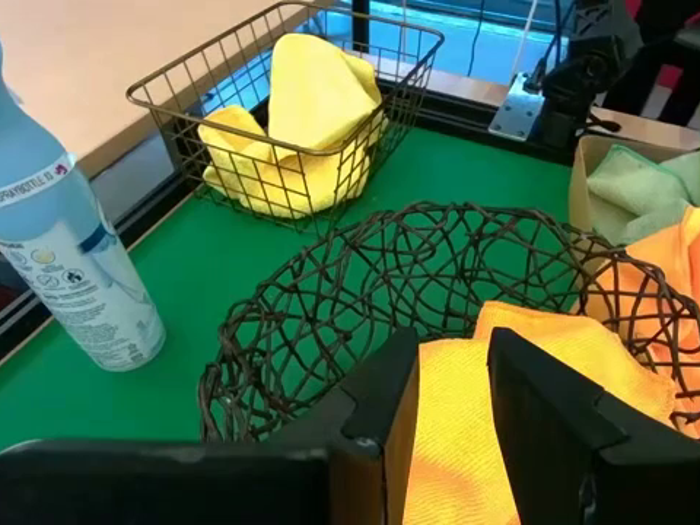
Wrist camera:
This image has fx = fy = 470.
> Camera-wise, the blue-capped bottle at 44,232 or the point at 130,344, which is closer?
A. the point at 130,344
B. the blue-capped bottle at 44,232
B
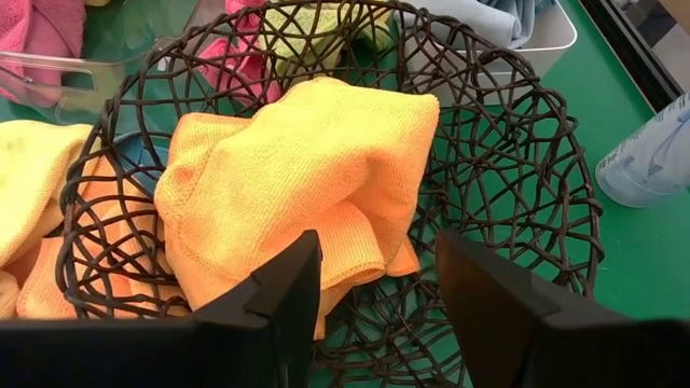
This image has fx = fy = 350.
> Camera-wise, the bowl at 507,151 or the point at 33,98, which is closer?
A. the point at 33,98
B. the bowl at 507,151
B
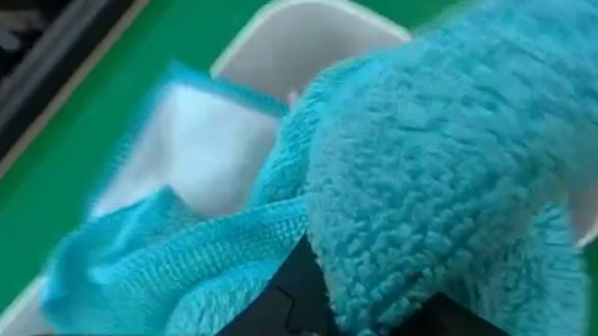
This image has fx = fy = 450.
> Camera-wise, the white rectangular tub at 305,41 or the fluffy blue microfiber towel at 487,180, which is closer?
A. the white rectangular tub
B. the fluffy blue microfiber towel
B
